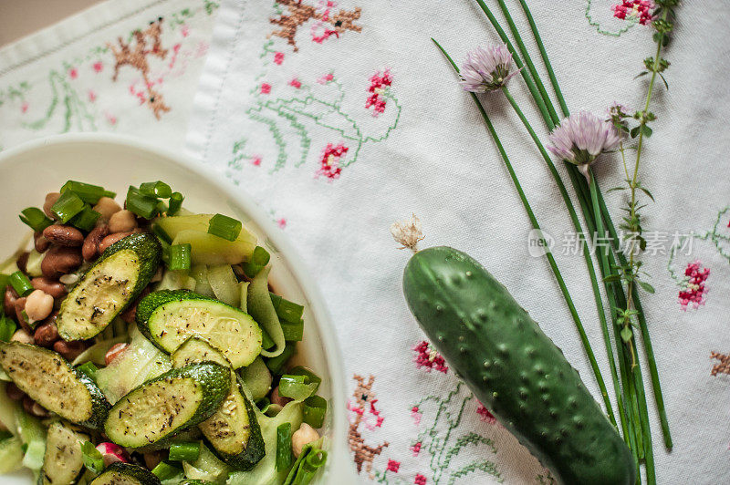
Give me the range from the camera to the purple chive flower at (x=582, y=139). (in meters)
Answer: 0.31
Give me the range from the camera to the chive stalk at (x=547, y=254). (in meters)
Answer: 0.32
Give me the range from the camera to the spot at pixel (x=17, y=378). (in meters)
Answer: 0.31
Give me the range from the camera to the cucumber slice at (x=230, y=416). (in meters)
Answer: 0.29
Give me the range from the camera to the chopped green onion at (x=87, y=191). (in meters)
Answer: 0.31
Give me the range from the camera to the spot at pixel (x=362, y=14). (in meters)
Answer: 0.33
